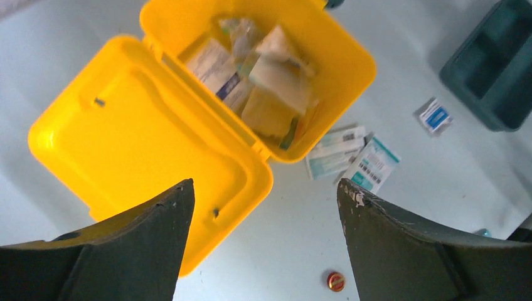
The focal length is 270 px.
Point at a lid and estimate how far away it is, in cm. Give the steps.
Location: (128, 136)
Edges: (70, 84), (227, 234)
Span in the image = √((227 - 70)² + (234 - 84)²) = 217 px
Real span ≈ 21.8 cm
Depth = focal length · real span / span in the image = 270 · 21.8 / 217 = 27.1 cm
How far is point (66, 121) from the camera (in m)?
0.28
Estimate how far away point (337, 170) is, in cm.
40.3
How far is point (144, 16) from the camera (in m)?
0.26
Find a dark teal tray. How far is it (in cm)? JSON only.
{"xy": [486, 72], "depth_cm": 46.2}
